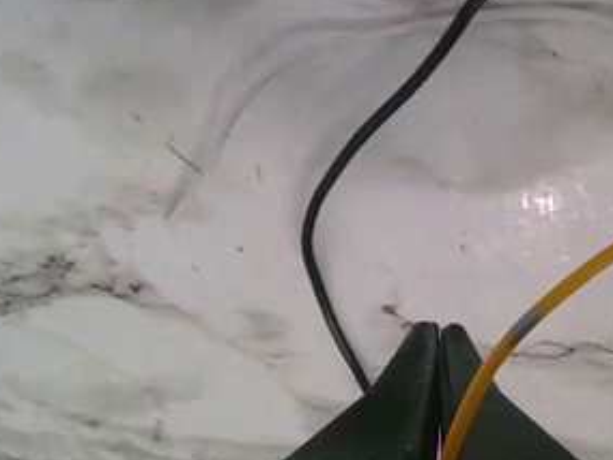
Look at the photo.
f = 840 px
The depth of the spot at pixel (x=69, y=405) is 25.5 centimeters.
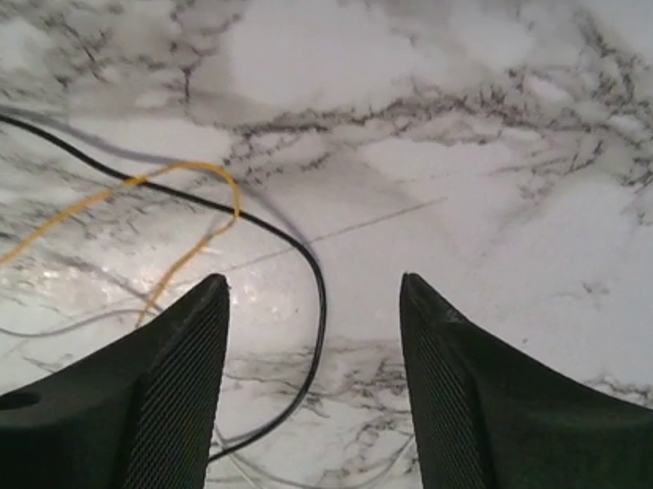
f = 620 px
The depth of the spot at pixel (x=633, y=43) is 21.9 centimeters.
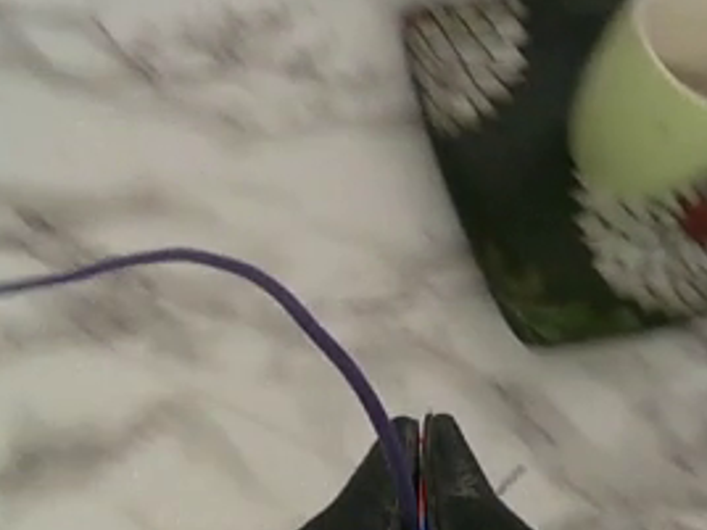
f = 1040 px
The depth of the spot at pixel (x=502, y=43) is 54.4 centimeters.
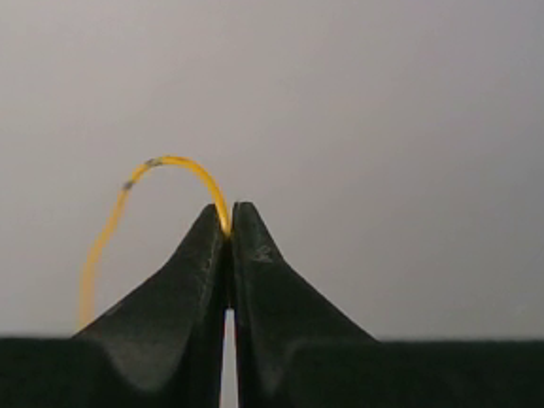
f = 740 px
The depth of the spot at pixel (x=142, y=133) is 73.7 centimeters.
